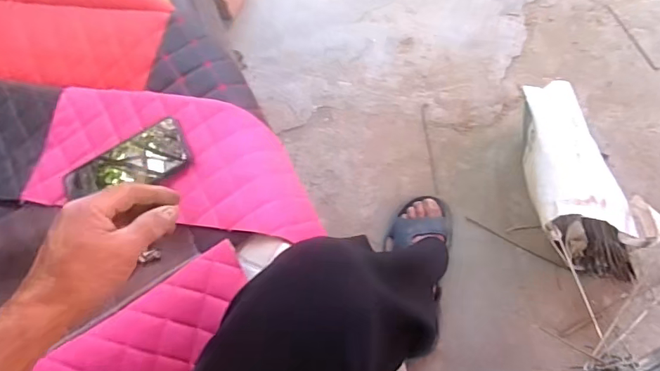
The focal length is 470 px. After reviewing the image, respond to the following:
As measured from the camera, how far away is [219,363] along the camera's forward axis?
1.219 feet

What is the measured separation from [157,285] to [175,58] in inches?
12.27

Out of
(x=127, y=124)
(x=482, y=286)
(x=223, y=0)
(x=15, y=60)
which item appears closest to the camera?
(x=127, y=124)

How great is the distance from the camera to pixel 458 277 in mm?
809

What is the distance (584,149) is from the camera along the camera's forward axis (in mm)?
701

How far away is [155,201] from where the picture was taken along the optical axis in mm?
457

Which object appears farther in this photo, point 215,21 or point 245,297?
point 215,21

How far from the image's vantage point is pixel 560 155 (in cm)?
68.7

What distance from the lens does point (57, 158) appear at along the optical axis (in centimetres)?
66.2

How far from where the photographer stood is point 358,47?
3.377 ft

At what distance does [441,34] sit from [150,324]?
809mm

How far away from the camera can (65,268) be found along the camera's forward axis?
390 millimetres

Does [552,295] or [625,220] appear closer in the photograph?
[625,220]

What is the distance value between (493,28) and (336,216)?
0.55 metres

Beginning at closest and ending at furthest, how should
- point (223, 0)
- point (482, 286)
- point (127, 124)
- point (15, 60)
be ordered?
point (127, 124) < point (15, 60) < point (482, 286) < point (223, 0)

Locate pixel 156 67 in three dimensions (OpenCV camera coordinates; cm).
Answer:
(-22.9, -16.1, 67.0)

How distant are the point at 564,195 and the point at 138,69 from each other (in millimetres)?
640

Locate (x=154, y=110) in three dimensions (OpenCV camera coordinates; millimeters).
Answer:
(-220, -98, 641)

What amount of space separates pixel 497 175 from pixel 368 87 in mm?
330

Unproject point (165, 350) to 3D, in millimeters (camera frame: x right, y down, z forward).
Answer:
(-171, 176, 538)

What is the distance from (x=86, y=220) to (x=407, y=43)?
0.79m

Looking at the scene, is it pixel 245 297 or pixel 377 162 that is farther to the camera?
pixel 377 162

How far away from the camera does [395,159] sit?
3.005ft
